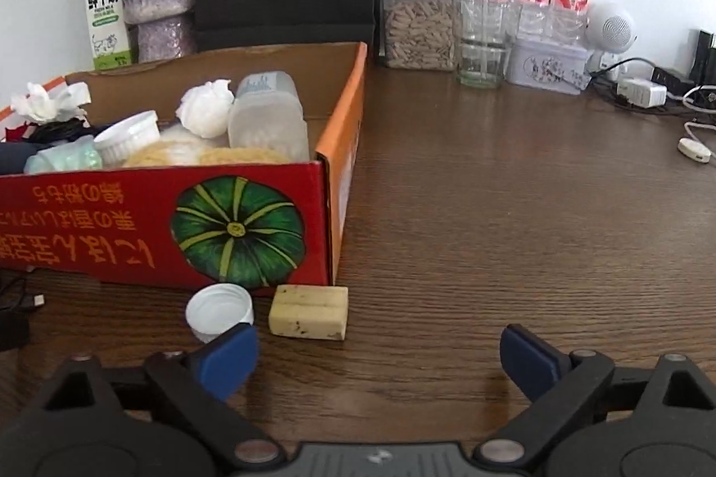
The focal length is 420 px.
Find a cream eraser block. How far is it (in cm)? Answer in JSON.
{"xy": [303, 311], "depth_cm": 16.6}
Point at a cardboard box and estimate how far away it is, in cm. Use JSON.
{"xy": [107, 225], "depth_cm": 16.0}
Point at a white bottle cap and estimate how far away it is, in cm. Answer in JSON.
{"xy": [216, 309], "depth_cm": 16.9}
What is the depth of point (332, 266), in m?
0.177
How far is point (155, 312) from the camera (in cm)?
17.6
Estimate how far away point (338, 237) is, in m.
0.187
